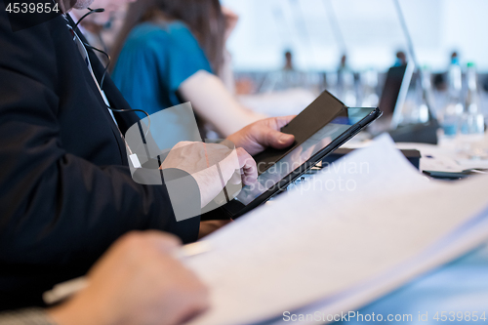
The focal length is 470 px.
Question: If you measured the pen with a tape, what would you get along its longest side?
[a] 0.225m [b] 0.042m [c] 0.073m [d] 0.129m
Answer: [d] 0.129m

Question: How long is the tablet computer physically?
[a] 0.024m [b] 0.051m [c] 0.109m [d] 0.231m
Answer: [d] 0.231m

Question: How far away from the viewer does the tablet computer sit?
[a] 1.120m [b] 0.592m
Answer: [b] 0.592m

